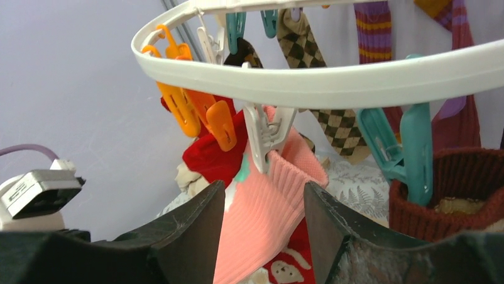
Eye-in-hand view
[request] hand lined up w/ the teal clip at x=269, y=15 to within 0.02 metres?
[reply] no
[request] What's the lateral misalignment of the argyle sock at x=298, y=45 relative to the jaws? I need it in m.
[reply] 0.050 metres right
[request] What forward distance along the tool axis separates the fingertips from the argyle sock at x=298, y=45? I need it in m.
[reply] 0.299 metres
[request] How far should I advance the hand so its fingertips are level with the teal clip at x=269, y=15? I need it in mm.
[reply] 291 millimetres
